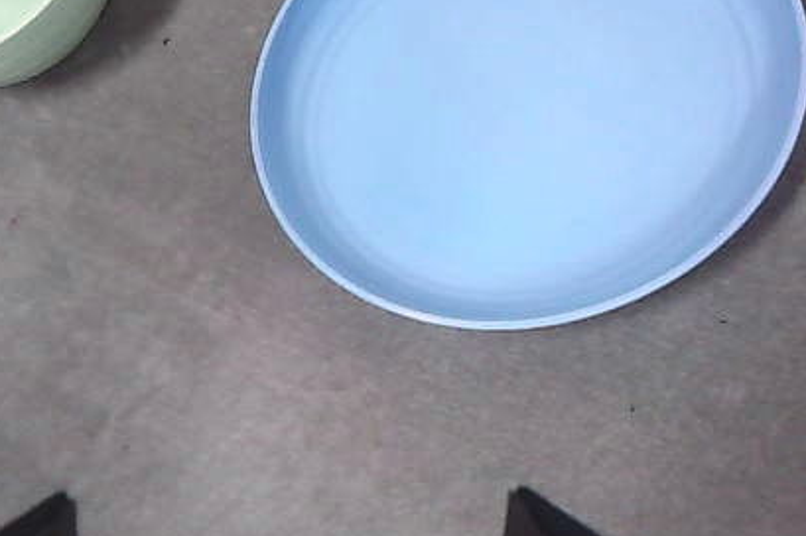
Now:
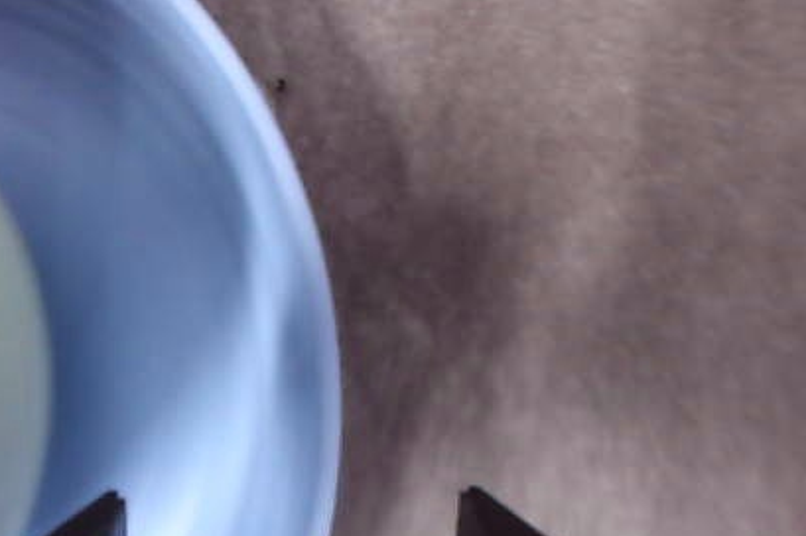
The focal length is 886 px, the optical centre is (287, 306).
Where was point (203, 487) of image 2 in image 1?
[684, 176]
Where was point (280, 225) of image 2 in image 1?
[784, 51]
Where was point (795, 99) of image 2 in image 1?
out of view
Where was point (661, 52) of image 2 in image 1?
out of view
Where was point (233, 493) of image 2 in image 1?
[704, 178]
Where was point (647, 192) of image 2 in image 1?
out of view
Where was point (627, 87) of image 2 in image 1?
out of view
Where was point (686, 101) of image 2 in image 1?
out of view
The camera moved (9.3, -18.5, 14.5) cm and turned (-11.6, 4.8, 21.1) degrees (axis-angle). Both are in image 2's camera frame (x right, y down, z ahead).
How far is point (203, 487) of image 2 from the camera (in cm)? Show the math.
Match in image 1: (684, 176)
Lens distortion: small
Without the rotation = (684, 176) rotated by (11.6, -4.8, -21.1) degrees = (514, -134)
Shift in y = -134 - 487 = -621 px
Pixels from centre = -134 - 306 = -440 px
Depth = (focal length × move down - pixels from centre × move ahead) / shift = (886 × (-18.5) - (-440) × 14.5) / (-621) = (-16391 - (-6380)) / (-621) = -10011 / (-621) = 16.1 cm
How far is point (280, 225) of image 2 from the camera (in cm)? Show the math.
Match in image 1: (784, 51)
Lens distortion: small
Without the rotation = (784, 51) rotated by (11.6, -4.8, -21.1) degrees = (573, -305)
Shift in y = -305 - 225 = -530 px
Pixels from centre = -305 - 306 = -611 px
Depth = (focal length × move down - pixels from centre × move ahead) / shift = (886 × (-18.5) - (-611) × 14.5) / (-530) = (-16391 - (-8859.5)) / (-530) = -7531.5 / (-530) = 14.2 cm
